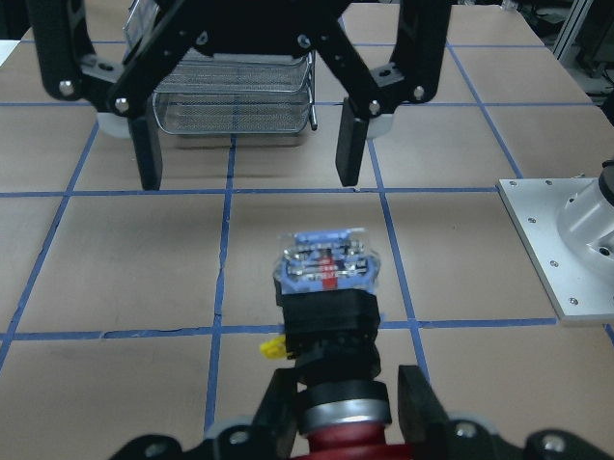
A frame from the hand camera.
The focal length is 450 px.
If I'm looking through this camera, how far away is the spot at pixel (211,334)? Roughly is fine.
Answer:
around 534 mm
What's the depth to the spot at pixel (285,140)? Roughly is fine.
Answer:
around 782 mm
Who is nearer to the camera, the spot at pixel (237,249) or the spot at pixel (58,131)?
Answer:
the spot at pixel (237,249)
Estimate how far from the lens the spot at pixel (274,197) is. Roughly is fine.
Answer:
around 689 mm
